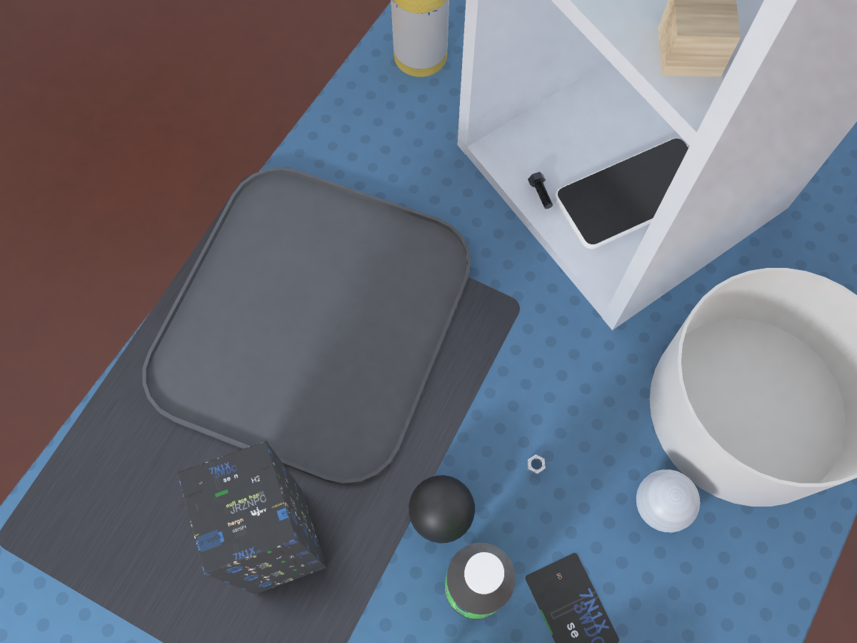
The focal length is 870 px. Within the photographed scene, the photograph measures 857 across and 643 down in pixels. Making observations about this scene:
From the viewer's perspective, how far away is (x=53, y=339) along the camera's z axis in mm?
1610

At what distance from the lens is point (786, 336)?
2.903 ft

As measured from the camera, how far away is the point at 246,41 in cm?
185.9

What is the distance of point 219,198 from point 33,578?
3.404 ft

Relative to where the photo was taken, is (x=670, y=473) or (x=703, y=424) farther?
(x=703, y=424)

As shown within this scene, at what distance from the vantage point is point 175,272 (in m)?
1.66

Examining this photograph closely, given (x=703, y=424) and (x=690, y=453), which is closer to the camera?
(x=690, y=453)

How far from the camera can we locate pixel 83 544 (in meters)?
0.81

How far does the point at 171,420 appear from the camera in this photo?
855 mm

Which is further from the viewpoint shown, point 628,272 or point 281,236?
point 281,236

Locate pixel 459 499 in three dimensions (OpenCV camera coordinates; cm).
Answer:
(2.8, 15.8, 77.1)

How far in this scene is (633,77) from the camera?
60.9 cm

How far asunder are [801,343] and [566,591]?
0.35 meters

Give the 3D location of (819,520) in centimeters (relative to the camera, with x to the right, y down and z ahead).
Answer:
(37.0, 18.8, 82.1)

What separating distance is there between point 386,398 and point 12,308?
107.5cm

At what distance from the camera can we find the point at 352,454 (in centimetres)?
84.0

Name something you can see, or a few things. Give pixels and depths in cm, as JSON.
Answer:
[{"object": "phone", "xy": [620, 193], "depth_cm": 92.1}, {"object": "block", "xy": [698, 37], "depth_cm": 56.3}]

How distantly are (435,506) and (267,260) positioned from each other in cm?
32.4
